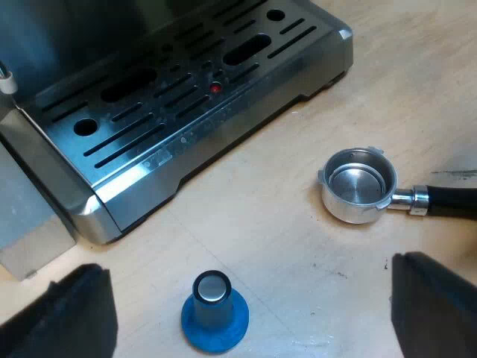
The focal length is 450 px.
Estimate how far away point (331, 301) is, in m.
0.352
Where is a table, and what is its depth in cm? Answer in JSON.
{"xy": [298, 276], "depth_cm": 36.2}
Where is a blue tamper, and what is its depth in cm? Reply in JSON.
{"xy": [215, 313], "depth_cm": 29.1}
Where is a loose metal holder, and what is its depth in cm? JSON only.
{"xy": [359, 183], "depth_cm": 39.0}
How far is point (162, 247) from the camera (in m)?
0.373
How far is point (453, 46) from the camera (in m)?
0.520
